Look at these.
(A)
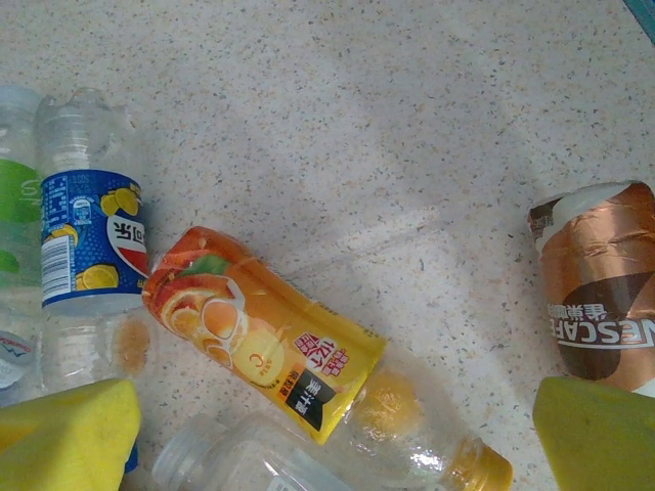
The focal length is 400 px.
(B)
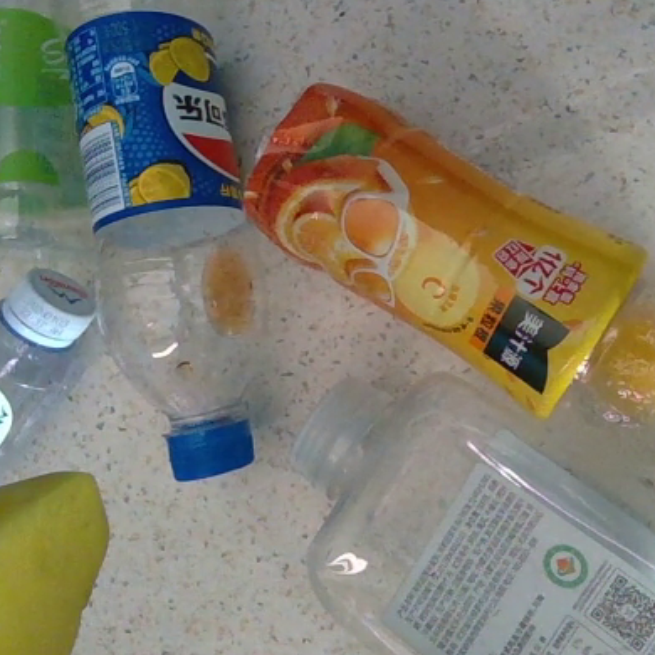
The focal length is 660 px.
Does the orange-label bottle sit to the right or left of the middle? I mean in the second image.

Right.

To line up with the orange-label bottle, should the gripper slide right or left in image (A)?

Left.

